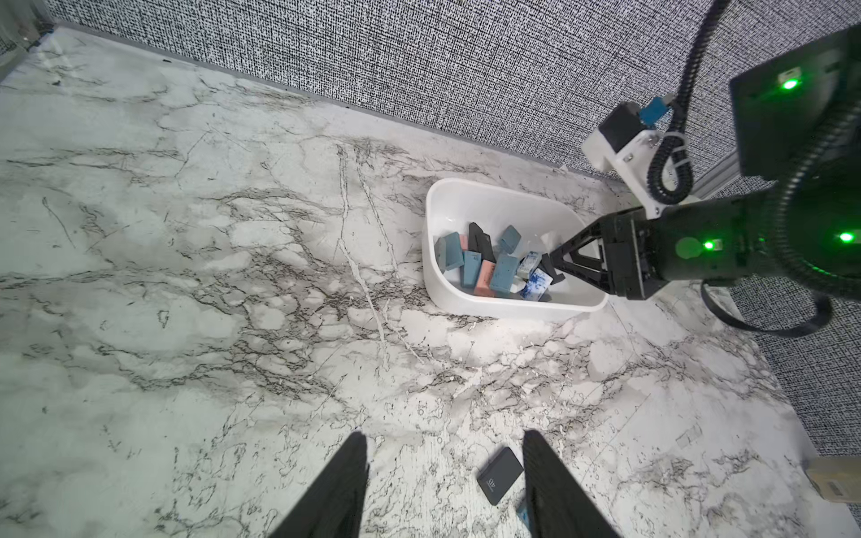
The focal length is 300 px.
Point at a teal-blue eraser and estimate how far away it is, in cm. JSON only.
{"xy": [452, 240], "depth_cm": 38.6}
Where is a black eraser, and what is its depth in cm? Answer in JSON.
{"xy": [503, 469], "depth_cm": 29.4}
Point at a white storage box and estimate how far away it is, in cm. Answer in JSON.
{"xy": [462, 202], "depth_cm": 40.6}
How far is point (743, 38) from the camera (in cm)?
47.8
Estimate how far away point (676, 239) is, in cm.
21.7
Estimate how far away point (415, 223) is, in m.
0.406
